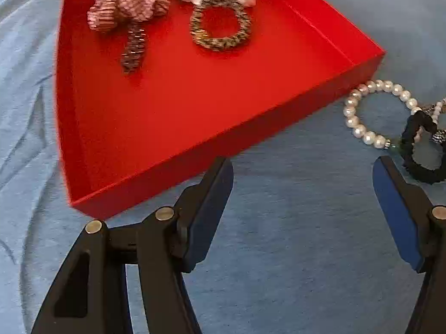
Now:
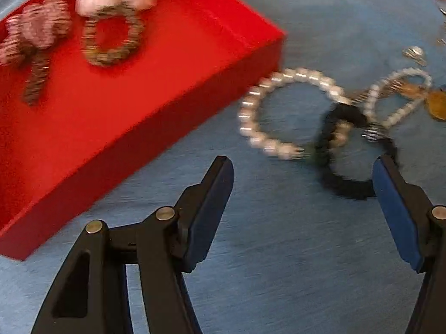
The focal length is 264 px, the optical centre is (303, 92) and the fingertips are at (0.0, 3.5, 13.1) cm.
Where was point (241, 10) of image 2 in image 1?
[346, 26]
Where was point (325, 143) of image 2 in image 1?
[410, 138]
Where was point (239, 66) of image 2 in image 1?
[348, 73]
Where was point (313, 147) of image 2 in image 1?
[398, 141]
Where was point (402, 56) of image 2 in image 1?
out of view
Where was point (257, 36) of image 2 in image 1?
[358, 49]
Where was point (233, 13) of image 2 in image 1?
[335, 26]
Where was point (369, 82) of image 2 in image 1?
[434, 99]
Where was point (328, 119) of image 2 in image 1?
[410, 121]
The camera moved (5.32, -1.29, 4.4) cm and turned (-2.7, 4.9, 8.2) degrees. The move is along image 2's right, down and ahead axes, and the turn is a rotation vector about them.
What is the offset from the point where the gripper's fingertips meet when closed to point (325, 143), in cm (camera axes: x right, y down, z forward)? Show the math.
Match in image 1: (410, 138)
Lens distortion: too large to triangulate
Estimated depth ~ 14.2 cm
Right of the camera = (x - centre x) * depth / focal length = (325 - 303) * 14.2 / 264 = 1.2 cm
Down from the camera = (y - centre y) * depth / focal length = (143 - 92) * 14.2 / 264 = 2.7 cm
Offset = (right, down, depth) - fingertips = (1.2, 2.7, 14.2) - (0.0, 3.5, 13.1) = (1.2, -0.8, 1.1) cm
Between the fingers? maybe
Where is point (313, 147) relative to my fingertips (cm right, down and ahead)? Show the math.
Match in image 1: (398, 141)
Lens distortion: too large to triangulate
Estimated depth ~ 14.7 cm
Right of the camera = (x - centre x) * depth / focal length = (313 - 303) * 14.7 / 264 = 0.6 cm
Down from the camera = (y - centre y) * depth / focal length = (147 - 92) * 14.7 / 264 = 3.1 cm
Offset = (right, down, depth) - fingertips = (0.6, 3.1, 14.7) - (0.0, 3.5, 13.1) = (0.6, -0.4, 1.6) cm
Between the fingers? no
